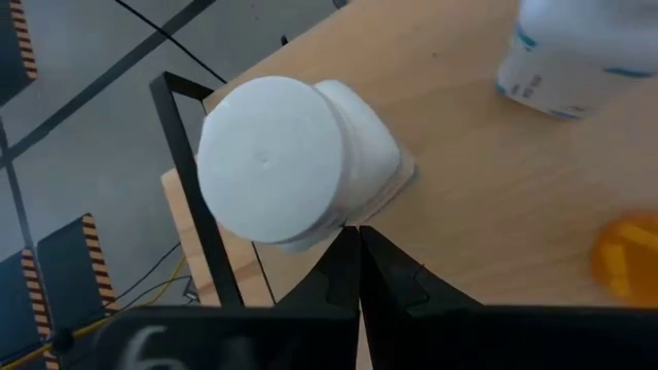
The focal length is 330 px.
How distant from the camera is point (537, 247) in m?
0.131

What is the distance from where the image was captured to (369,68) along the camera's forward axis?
155 mm

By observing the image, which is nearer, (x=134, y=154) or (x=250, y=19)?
(x=250, y=19)

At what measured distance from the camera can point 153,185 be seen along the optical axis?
60.47 inches

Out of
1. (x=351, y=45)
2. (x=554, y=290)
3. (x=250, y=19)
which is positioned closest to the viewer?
(x=554, y=290)

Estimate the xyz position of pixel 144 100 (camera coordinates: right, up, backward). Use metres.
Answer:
(-0.885, 0.415, -1.564)

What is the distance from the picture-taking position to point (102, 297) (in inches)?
65.46

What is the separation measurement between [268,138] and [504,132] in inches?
4.07

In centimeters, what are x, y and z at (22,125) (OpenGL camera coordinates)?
(-179.7, 36.0, -191.3)

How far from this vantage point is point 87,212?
170.8 centimetres

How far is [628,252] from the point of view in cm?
11.3

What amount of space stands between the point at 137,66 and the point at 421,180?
1833 millimetres

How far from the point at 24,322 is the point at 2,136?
1.102 metres

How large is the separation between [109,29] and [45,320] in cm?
161.3

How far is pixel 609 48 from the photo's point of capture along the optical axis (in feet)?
0.235

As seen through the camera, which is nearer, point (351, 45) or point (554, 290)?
point (554, 290)

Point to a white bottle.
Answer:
(293, 164)

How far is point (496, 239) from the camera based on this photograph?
5.37 inches
